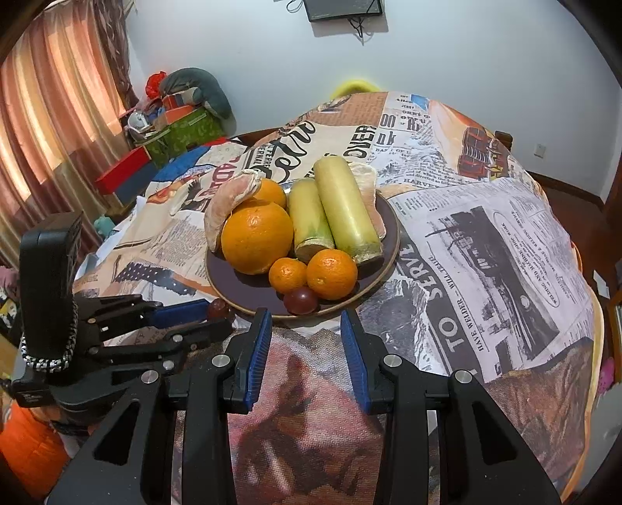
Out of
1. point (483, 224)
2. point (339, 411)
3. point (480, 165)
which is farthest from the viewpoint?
point (480, 165)

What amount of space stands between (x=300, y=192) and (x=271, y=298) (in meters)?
0.113

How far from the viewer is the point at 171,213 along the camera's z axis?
361 mm

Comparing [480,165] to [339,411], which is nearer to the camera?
[339,411]

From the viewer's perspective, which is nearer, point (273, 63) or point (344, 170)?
point (344, 170)

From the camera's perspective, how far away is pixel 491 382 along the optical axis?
0.111 meters

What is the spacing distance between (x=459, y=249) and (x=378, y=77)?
4.357 feet

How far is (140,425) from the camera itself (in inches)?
1.67

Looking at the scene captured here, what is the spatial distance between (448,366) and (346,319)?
0.291 ft

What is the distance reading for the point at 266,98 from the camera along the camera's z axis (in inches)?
51.64

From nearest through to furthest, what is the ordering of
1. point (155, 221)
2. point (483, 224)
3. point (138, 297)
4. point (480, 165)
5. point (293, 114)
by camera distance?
point (138, 297) < point (483, 224) < point (480, 165) < point (155, 221) < point (293, 114)

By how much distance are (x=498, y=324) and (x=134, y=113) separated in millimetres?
2180

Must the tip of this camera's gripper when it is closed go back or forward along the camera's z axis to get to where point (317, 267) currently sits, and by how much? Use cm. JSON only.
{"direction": "forward", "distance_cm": 3.7}

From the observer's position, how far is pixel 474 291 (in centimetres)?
15.8

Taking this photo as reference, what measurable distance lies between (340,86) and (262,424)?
151.3 cm

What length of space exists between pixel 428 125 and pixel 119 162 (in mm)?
1178

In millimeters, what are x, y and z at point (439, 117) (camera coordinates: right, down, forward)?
(311, -322, 419)

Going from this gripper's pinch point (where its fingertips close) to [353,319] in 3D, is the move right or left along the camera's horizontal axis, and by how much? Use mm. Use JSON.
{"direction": "right", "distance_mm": 22}

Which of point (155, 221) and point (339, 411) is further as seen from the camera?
point (155, 221)

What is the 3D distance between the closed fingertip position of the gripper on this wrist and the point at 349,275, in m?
0.050

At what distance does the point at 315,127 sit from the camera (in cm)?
46.0

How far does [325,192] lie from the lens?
0.212 m

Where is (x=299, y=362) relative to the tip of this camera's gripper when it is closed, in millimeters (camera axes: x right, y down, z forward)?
(-5, 36, 26)

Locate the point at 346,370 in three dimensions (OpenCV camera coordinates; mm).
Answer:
(28, 74, 144)

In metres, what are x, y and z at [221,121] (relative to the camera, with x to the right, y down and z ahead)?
(-0.614, -1.013, 1.507)

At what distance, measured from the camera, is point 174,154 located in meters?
1.329

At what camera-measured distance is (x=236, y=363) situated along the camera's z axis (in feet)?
0.258
